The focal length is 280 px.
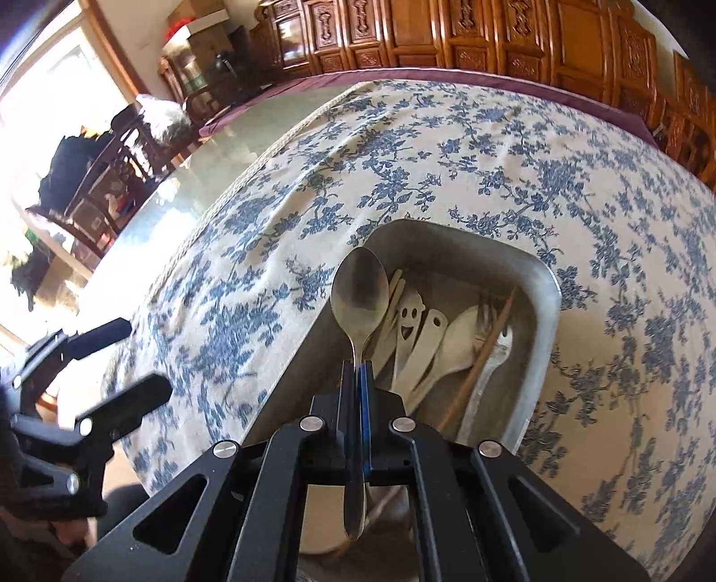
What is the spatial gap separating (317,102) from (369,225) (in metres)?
0.457

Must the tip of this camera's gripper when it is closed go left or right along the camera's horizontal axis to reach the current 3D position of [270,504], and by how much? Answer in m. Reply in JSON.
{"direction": "left", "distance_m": 0.020}

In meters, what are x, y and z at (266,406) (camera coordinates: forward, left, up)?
(0.135, 0.048, -0.056)

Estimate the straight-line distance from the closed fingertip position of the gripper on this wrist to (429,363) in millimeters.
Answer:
55

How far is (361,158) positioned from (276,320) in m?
0.230

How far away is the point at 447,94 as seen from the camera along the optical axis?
0.385 metres

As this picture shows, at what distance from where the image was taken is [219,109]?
1158 millimetres

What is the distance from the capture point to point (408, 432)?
7.5 centimetres

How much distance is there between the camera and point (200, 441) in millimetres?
187

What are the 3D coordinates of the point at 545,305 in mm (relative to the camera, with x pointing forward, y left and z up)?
(139, -115, -2)

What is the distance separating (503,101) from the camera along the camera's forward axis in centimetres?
33.9

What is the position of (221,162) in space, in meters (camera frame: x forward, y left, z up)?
(0.455, 0.271, 0.281)

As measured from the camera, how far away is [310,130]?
1.331 feet

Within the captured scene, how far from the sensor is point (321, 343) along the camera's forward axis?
16.1 centimetres

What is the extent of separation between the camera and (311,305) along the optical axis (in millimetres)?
225

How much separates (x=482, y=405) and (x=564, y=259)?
0.475 ft

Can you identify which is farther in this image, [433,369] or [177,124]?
[177,124]

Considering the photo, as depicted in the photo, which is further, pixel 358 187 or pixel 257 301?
pixel 358 187

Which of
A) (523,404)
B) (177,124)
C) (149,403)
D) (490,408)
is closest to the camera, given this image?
(149,403)

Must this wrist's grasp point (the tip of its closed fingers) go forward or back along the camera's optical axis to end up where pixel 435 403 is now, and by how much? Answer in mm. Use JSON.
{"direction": "forward", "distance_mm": 34}

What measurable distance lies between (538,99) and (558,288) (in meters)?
0.497

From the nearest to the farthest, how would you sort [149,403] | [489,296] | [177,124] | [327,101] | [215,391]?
[149,403] < [489,296] < [215,391] < [327,101] < [177,124]

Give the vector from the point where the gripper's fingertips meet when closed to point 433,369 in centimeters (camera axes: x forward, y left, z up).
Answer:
(3.1, -4.6, -0.4)

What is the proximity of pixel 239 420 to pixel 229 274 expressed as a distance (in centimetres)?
15.5

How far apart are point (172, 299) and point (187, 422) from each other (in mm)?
158

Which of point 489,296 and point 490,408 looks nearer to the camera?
point 490,408

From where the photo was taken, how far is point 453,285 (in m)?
0.196
